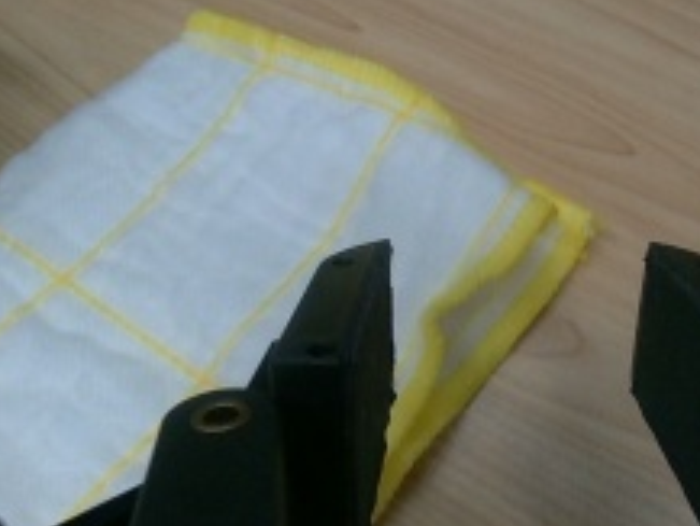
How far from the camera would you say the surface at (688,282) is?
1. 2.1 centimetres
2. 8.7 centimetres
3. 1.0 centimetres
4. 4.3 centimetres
2.

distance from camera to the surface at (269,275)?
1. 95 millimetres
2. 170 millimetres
2.

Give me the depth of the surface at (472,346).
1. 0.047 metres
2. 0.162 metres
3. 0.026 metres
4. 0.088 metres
2.

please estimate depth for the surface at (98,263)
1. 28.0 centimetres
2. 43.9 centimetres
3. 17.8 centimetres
3.

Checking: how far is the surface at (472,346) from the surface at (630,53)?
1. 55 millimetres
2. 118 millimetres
2.

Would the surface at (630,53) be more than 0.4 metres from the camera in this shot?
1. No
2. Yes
1.

